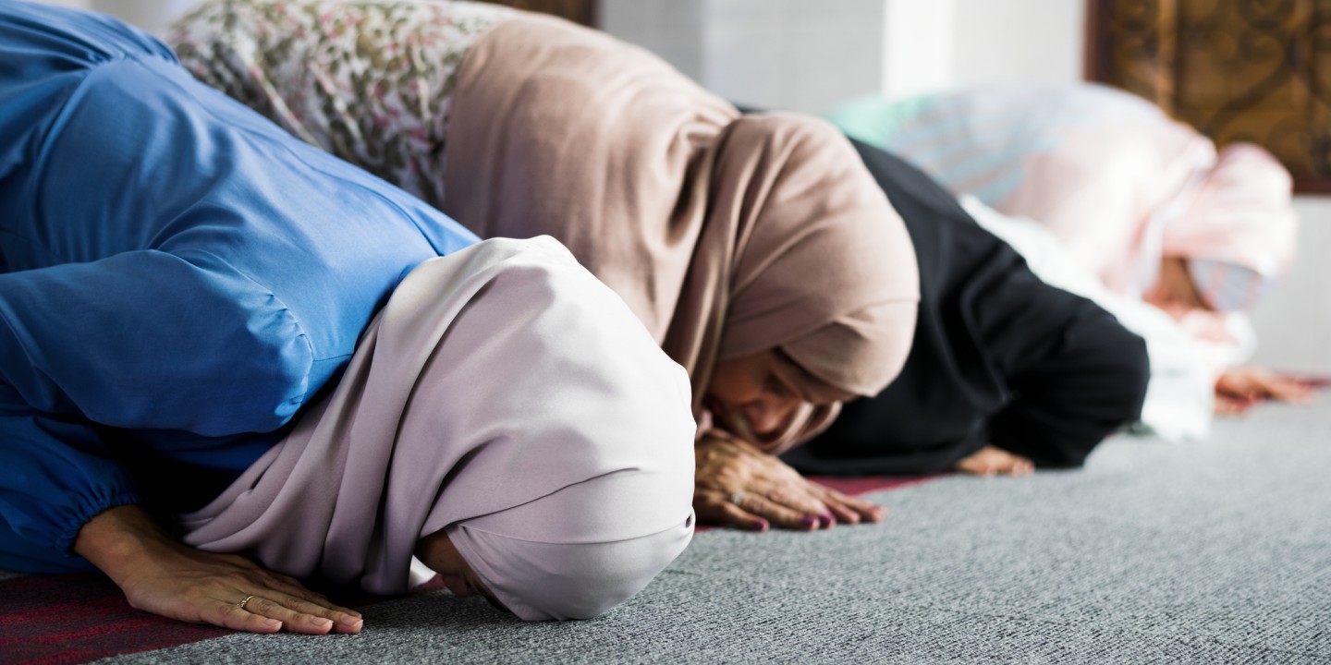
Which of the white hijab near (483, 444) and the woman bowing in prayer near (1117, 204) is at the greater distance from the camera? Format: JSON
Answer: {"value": "woman bowing in prayer"}
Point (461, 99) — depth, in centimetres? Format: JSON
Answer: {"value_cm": 191.7}
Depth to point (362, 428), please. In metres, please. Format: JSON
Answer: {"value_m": 1.441}
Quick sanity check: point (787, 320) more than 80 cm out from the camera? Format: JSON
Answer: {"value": true}
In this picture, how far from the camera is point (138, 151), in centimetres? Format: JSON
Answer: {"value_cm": 159.2}
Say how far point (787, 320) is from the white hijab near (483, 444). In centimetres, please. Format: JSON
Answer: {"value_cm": 49.7}
